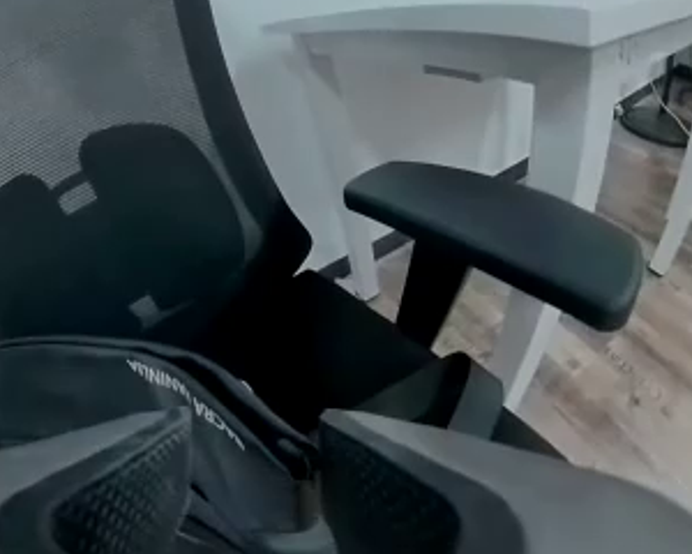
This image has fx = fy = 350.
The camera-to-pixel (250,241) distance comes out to 429 millimeters.
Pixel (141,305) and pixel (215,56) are 317 millimeters apart.
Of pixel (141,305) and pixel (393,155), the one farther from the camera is pixel (393,155).
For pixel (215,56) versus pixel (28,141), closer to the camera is pixel (28,141).
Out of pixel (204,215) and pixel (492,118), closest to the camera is pixel (204,215).
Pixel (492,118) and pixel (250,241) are 1083 millimeters apart.
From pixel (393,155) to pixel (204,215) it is 741 millimeters.
